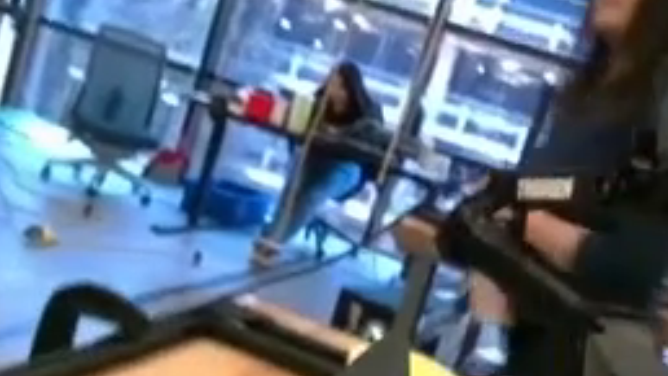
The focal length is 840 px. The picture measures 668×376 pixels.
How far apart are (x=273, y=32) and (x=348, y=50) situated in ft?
1.66

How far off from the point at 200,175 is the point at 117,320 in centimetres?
484.4

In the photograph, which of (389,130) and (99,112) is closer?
(389,130)

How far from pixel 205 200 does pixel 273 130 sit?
2.581 ft

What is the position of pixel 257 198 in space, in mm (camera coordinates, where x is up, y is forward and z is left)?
(-72, 5489, 475)

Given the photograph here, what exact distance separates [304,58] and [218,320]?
452.4 cm

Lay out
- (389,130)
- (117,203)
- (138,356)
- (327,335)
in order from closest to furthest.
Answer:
(138,356)
(327,335)
(389,130)
(117,203)

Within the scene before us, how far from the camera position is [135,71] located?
5589mm

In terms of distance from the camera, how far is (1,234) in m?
4.19

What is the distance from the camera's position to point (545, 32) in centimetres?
478.2

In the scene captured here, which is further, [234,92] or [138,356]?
[234,92]

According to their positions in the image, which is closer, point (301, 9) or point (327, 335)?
point (327, 335)

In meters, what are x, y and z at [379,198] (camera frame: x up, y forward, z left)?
(-0.064, 4.916, -0.274)

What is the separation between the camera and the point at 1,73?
5.85 meters

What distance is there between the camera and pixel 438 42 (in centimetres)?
498.4

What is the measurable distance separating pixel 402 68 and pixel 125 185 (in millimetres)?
2033

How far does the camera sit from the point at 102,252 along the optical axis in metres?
4.41

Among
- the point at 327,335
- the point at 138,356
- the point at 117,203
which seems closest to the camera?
the point at 138,356

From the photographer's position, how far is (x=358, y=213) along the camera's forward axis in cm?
507.1

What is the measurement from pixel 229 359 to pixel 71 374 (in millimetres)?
181

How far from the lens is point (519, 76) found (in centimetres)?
483.7

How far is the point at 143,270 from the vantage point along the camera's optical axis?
4.32 m

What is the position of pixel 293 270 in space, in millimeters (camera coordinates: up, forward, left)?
(-499, 5069, 228)
